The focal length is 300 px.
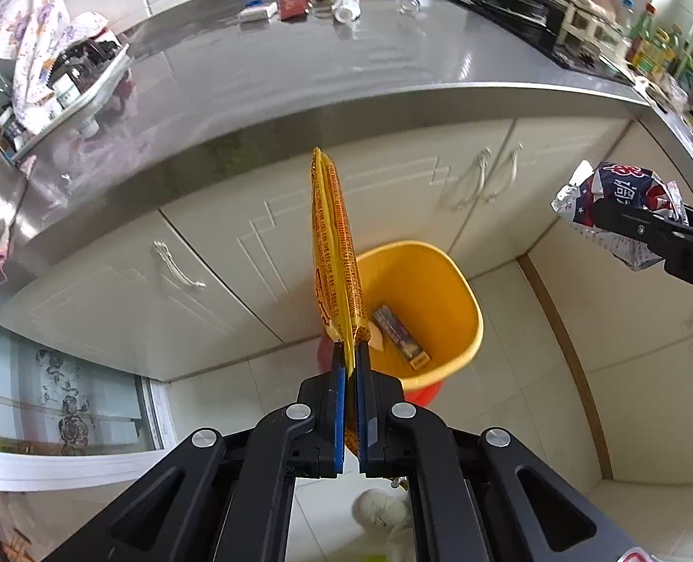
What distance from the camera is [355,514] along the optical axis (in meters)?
0.669

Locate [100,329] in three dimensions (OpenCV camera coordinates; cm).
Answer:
(-42.5, 8.5, 38.7)

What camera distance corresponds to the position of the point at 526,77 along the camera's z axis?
0.234 m

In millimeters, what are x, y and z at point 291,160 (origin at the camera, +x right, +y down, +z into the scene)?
(-51, -111, 260)

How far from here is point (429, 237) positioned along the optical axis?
526 millimetres

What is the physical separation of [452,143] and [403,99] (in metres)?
0.116

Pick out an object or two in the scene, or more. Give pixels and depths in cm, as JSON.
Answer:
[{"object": "small box", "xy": [401, 336], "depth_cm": 60.3}, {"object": "yellow wrapper", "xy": [336, 249], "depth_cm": 13.3}]

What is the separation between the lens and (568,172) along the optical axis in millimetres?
468

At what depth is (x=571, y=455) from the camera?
0.681 metres

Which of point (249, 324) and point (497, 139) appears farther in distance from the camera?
point (249, 324)

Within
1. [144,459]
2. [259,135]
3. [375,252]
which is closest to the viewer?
[259,135]

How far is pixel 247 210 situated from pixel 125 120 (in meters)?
0.178

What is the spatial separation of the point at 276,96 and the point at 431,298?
442mm

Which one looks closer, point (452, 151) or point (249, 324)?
point (452, 151)

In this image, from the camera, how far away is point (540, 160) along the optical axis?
39.3 centimetres

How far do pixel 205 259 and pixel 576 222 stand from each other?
0.378 m

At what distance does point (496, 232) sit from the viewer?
2.047 ft

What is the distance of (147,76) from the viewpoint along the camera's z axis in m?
0.260
